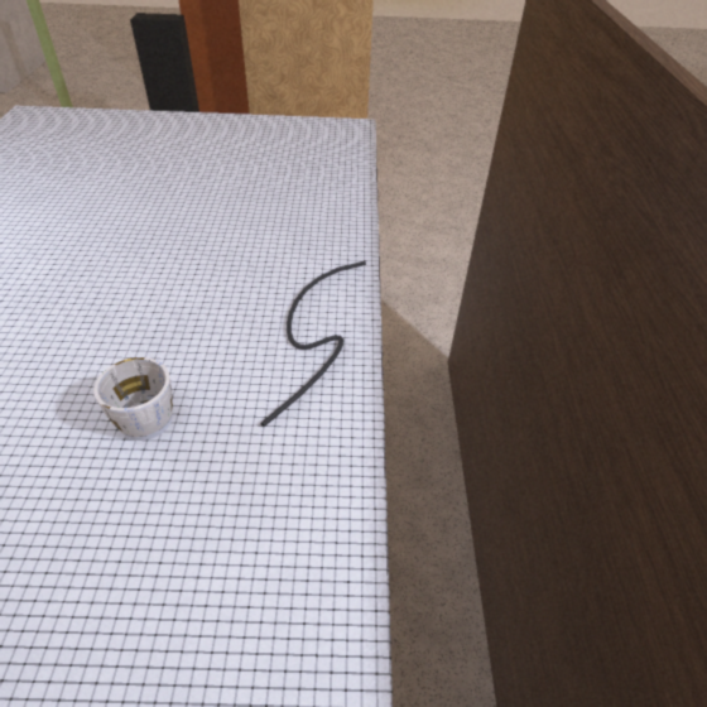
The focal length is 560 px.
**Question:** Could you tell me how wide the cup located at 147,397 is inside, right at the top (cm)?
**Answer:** 6.4 cm

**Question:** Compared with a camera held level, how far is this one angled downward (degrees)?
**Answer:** 45 degrees

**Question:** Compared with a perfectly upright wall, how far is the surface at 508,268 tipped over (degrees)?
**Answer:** 0 degrees

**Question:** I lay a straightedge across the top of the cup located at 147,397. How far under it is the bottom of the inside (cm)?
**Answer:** 5.5 cm

